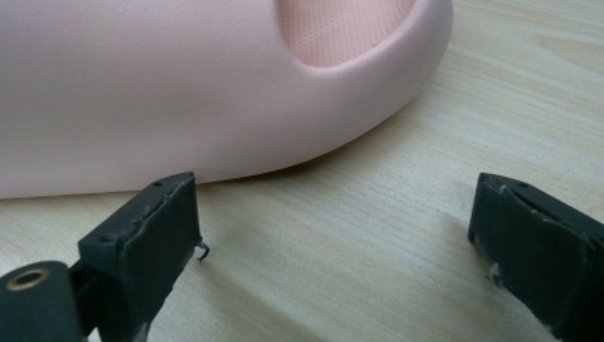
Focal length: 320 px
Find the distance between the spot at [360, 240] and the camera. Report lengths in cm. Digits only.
11.0

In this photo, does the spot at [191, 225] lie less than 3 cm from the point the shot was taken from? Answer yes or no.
No.

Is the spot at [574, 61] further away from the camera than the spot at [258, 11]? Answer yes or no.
Yes.

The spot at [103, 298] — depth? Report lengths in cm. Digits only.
6.2

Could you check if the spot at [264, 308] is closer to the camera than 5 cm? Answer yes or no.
No.

